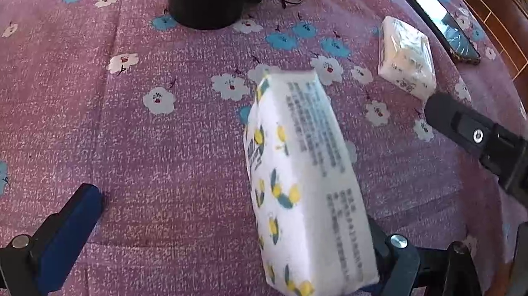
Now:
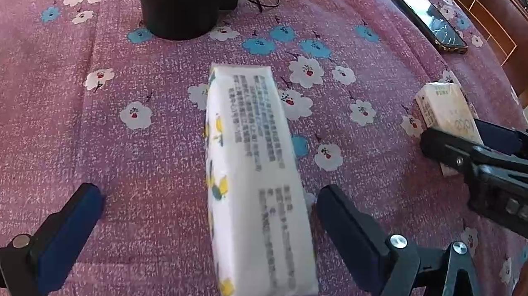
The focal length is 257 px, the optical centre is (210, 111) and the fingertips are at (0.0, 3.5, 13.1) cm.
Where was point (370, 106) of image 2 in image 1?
[385, 107]
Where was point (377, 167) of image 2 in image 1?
[388, 167]
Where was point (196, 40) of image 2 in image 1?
[220, 30]
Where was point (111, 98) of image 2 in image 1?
[134, 82]
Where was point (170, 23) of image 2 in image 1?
[196, 12]
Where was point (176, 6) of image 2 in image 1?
out of view
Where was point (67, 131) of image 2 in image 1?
[88, 112]
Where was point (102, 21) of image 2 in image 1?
[126, 6]
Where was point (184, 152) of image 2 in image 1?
[206, 139]
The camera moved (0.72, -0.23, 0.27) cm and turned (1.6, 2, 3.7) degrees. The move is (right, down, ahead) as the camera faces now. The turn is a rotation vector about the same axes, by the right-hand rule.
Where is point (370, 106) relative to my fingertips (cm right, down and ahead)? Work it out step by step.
Same point in image 1: (385, 107)
Lens distortion: too large to triangulate
Depth by eye ≈ 14.0 cm
Right of the camera ≈ 10.2 cm
Down from the camera ≈ -0.4 cm
Offset = (right, down, depth) - fingertips = (10.2, -0.4, 14.0) - (0.0, 3.5, 13.1) = (10.2, -3.9, 0.9) cm
Is that point where the fingertips would close? no
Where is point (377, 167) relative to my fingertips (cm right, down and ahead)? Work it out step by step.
Same point in image 1: (388, 167)
Lens distortion: too large to triangulate
Depth by eye ≈ 11.8 cm
Right of the camera ≈ 9.3 cm
Down from the camera ≈ 3.1 cm
Offset = (right, down, depth) - fingertips = (9.3, 3.1, 11.8) - (0.0, 3.5, 13.1) = (9.3, -0.4, -1.3) cm
Is that point where the fingertips would close? no
